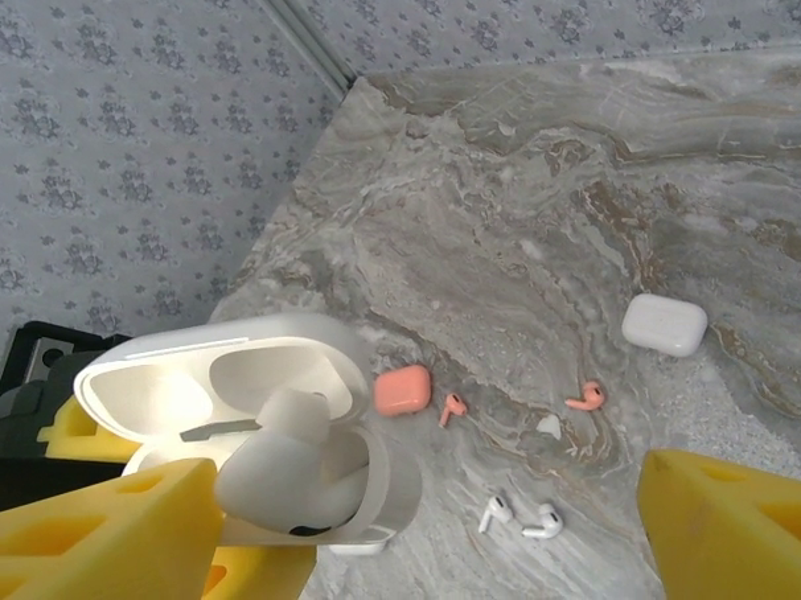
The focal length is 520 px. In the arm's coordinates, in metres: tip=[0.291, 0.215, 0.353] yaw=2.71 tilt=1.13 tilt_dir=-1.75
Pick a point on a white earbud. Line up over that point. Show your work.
White earbud: at (550, 520)
Going straight down, the gripper lands at: (672, 593)
Gap right in the picture ≈ -0.072 m
Gap up in the picture ≈ 0.049 m
Picture right, in the arm's axes = (cos(yaw), sin(yaw)) = (cos(2.71), sin(2.71)) = (-0.908, 0.418)
Picture up, in the arm's axes = (-sin(yaw), cos(yaw)) = (-0.418, -0.908)
Move = gap right × picture right + gap up × picture up = -0.072 × (-0.908, 0.418) + 0.049 × (-0.418, -0.908) = (0.045, -0.075) m
New position = tip + move = (0.291, 0.215) + (0.045, -0.075) = (0.336, 0.140) m
Distance to move = √(0.045² + (-0.075)²) = 0.087 m
Already lined up (within 0.02 m)? 0.087 ≥ 0.02, so no
